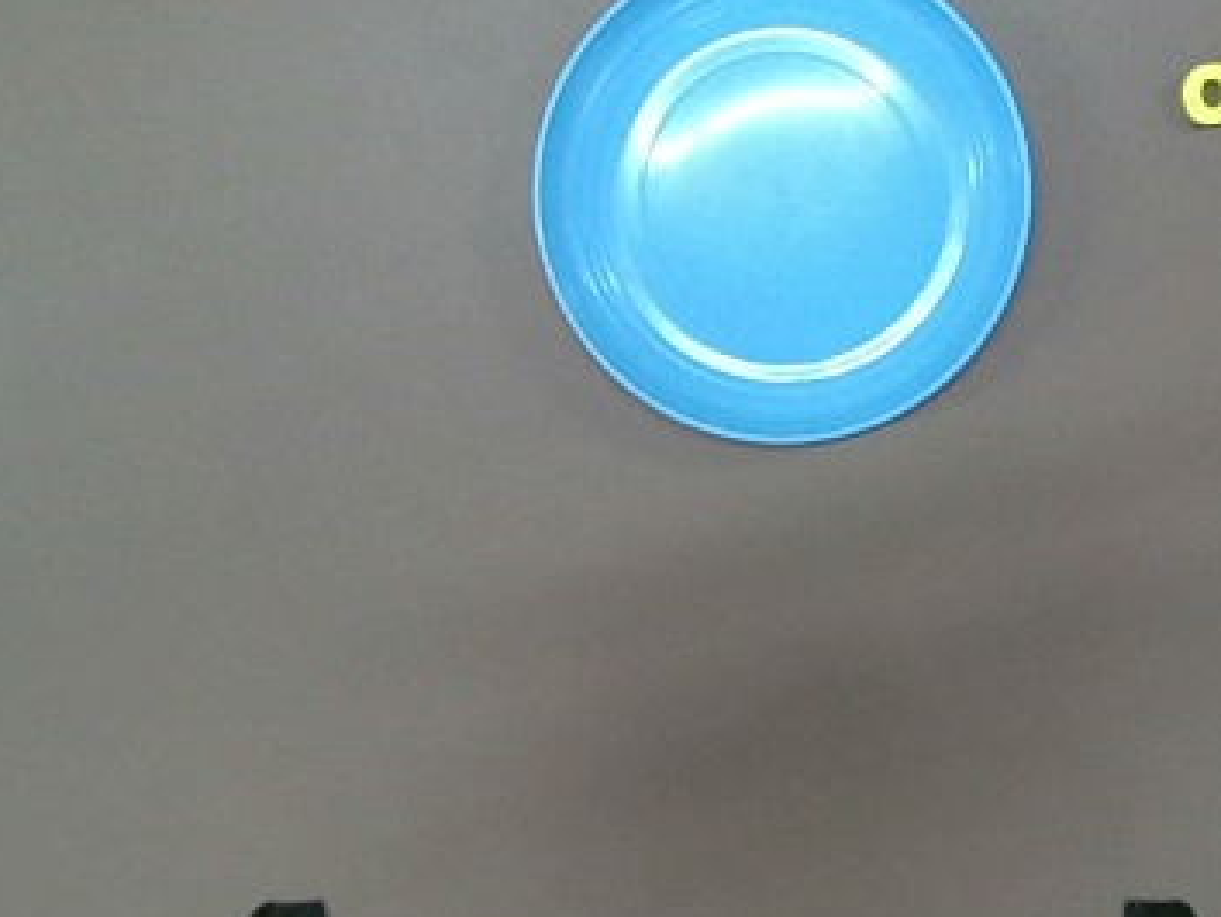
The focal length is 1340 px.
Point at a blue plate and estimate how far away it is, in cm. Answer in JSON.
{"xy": [784, 177], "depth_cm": 54.5}
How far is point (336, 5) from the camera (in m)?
0.538
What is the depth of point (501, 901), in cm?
59.7
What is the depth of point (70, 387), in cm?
56.0
